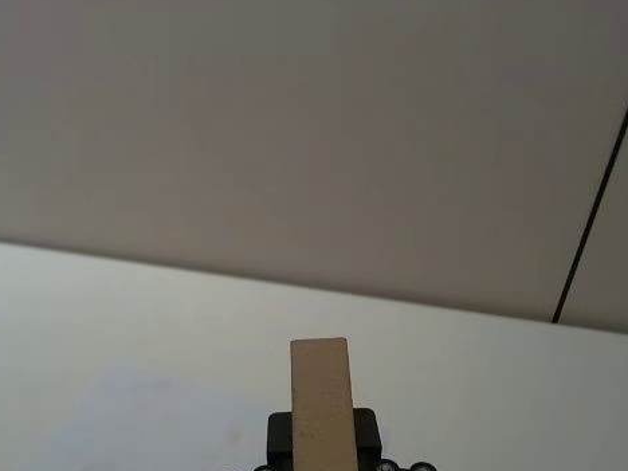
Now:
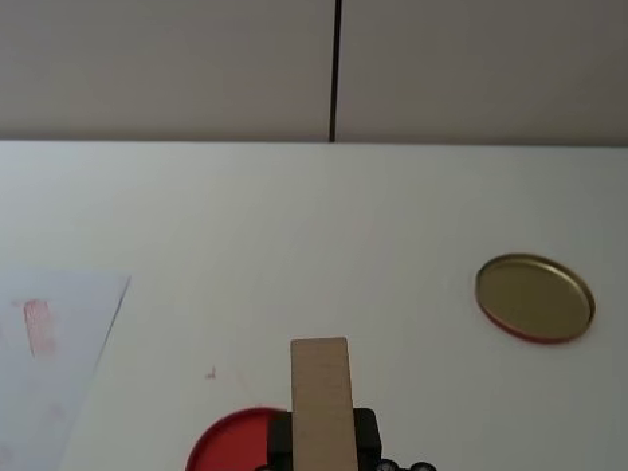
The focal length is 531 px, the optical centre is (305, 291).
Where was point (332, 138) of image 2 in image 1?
[555, 319]
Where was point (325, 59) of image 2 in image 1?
[567, 255]
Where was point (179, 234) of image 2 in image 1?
[422, 398]
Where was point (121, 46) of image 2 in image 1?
[385, 223]
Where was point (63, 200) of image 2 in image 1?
hidden
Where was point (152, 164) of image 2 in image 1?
[390, 323]
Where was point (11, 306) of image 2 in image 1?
hidden
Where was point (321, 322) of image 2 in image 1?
out of view
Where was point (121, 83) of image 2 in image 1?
[374, 251]
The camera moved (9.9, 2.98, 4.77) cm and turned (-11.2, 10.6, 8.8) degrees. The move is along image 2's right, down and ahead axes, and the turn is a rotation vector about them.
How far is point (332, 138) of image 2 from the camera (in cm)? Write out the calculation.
Same point in image 1: (555, 319)
Lens distortion: small
Without the rotation = (555, 319) rotated by (11.2, -10.6, -8.8) degrees = (440, 187)
Parallax in x = 440 − 332 = 108 px
Pixels from centre = 440 − 305 = 135 px
Depth = (focal length × move right − pixels from centre × move ahead) ÷ parallax = (531 × 9.9 − 135 × 4.77) ÷ 108 = (5256.9 − 643.95) ÷ 108 = 4612.95 ÷ 108 = 42.7 cm
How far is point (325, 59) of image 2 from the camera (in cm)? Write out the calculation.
Same point in image 1: (567, 255)
Lens distortion: small
Without the rotation = (567, 255) rotated by (11.2, -10.6, -8.8) degrees = (446, 123)
Parallax in x = 446 − 325 = 121 px
Pixels from centre = 446 − 305 = 141 px
Depth = (focal length × move right − pixels from centre × move ahead) ÷ parallax = (531 × 9.9 − 141 × 4.77) ÷ 121 = (5256.9 − 672.57) ÷ 121 = 4584.33 ÷ 121 = 37.9 cm
